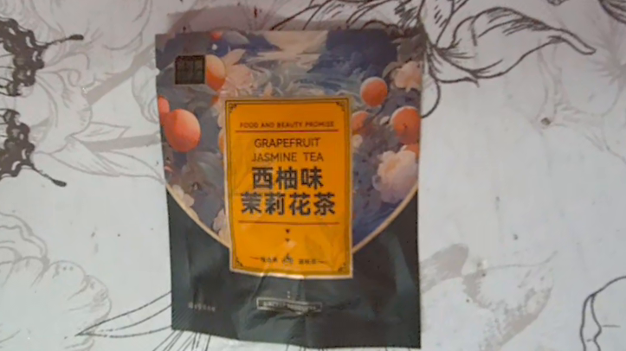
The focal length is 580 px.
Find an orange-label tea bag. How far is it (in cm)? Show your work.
Position in the image: (286, 137)
Edge pixels: (226, 189), (350, 187)
Size in the image = sqrt((350 - 226)^2 + (189 - 187)^2) = 124 px
Physical size ≈ 3.7 cm
Depth = focal length * physical size / size in the image = 580 * 3.7 / 124 = 17.3 cm
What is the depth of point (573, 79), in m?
0.17
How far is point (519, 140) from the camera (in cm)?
17.0
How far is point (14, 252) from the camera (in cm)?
19.8
